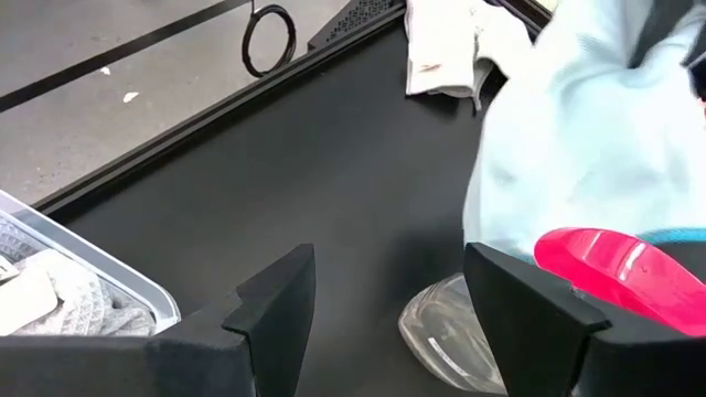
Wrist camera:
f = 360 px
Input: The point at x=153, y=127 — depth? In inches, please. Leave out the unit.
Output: 54.7
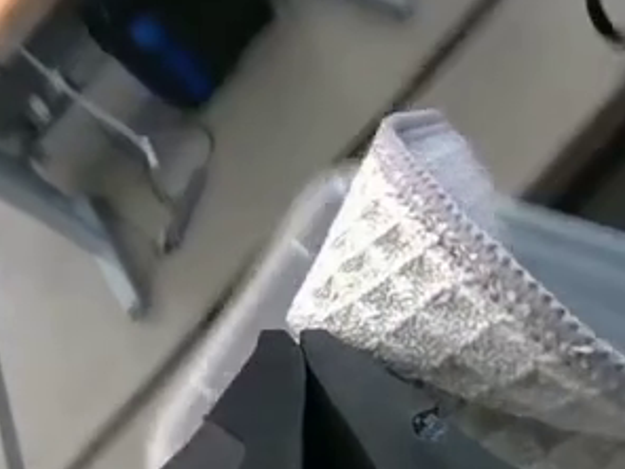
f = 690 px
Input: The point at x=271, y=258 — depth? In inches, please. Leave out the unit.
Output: 14.4
